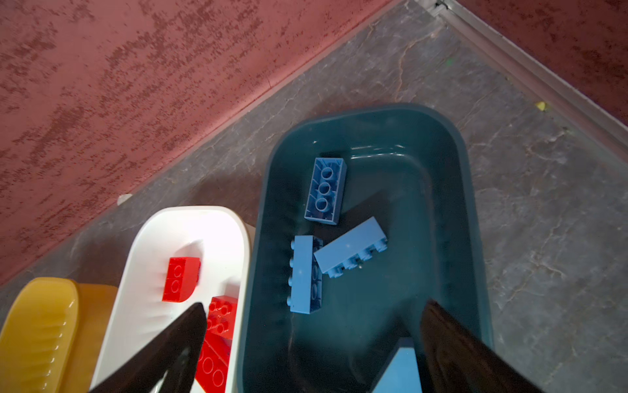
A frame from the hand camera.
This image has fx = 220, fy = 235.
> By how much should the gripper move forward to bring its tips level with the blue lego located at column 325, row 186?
14.9 centimetres
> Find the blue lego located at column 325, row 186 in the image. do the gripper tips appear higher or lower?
lower
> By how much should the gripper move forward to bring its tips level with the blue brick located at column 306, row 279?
8.3 centimetres
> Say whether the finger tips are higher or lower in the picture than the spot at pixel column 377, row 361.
higher
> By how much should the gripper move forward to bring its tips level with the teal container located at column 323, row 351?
5.8 centimetres
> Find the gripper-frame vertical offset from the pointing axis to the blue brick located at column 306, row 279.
down: 6.9 centimetres
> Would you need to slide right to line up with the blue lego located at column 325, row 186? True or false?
true
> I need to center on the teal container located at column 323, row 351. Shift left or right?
right
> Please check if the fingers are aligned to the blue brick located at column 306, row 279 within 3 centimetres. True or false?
false
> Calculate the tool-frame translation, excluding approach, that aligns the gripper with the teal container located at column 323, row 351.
right: 1.4 centimetres; down: 12.9 centimetres
